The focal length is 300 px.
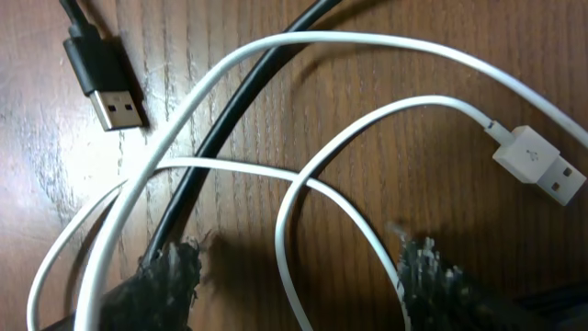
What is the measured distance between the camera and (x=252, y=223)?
0.104m

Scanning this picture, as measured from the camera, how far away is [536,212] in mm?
98

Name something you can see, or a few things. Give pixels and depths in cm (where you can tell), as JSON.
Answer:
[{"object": "black plug", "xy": [106, 78], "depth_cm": 9.5}, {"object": "white cable", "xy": [303, 179]}, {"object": "white plug", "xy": [537, 165], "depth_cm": 9.4}]

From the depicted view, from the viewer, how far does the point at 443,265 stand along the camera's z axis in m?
0.076

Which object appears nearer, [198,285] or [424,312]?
[424,312]

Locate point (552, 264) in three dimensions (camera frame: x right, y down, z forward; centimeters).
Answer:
(8.8, 3.4, 9.9)

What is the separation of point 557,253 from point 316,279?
0.266 ft

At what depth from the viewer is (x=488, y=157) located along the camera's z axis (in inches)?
3.87

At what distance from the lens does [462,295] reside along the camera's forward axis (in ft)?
0.211

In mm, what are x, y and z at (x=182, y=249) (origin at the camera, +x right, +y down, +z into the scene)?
(-35, 27, 94)

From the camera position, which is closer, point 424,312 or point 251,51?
point 424,312

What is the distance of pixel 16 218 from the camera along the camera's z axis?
0.110 meters

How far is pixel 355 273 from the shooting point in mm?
103

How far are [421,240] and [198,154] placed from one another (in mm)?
81

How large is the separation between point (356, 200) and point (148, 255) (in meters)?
0.076

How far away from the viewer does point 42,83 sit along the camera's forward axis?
0.347 feet

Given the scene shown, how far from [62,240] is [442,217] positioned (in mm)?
133
